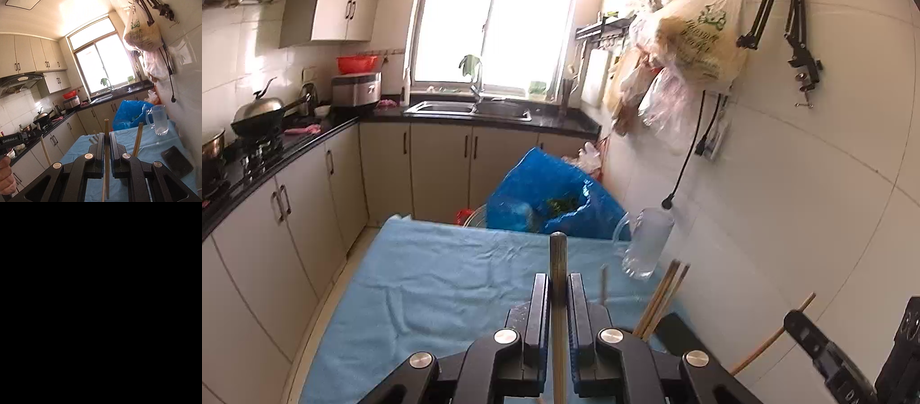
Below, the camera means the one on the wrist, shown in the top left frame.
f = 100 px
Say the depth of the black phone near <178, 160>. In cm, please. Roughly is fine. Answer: About 25 cm.
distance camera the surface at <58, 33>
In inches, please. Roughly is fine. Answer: About 74 in.
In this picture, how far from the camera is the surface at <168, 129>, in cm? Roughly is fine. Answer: About 46 cm.
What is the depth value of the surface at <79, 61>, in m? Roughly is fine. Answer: About 2.32 m.
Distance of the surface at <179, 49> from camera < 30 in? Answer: Yes.
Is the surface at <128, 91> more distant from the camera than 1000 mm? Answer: Yes.
